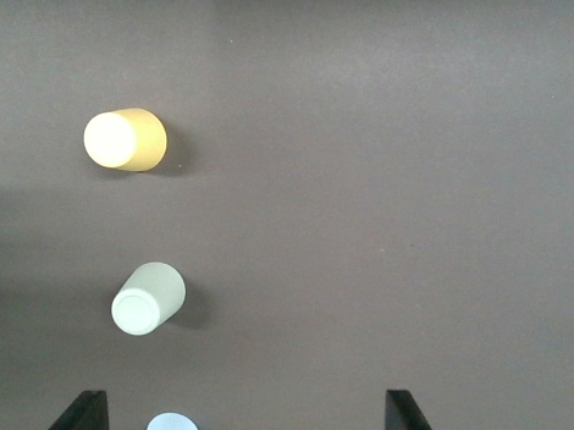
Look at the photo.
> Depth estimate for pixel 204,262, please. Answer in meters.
0.598 meters
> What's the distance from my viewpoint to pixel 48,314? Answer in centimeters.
61.3 centimeters
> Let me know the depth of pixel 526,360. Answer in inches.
24.1 inches
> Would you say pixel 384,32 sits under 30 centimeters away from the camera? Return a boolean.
false
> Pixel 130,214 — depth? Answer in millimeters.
590 millimeters
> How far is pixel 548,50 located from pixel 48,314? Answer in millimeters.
695 millimeters
